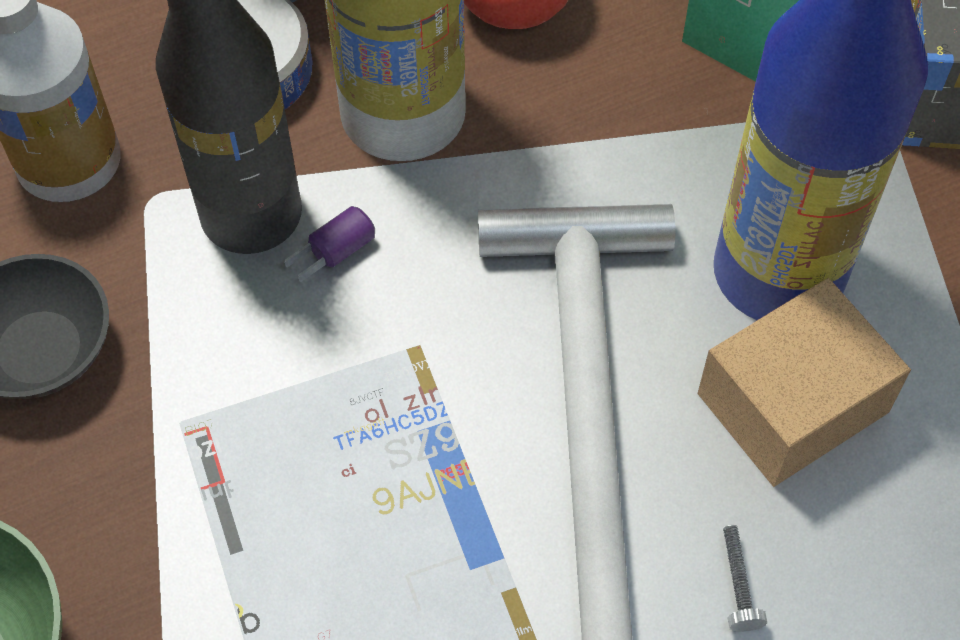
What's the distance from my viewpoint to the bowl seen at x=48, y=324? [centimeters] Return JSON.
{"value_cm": 86.5}
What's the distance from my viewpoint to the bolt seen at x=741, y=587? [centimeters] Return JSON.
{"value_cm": 77.8}
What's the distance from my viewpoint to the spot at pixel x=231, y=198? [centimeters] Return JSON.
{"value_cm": 84.3}
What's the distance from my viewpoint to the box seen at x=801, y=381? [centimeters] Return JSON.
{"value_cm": 79.2}
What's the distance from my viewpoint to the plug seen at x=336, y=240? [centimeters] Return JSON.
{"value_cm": 87.3}
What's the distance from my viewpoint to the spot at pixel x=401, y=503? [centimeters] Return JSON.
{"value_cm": 80.3}
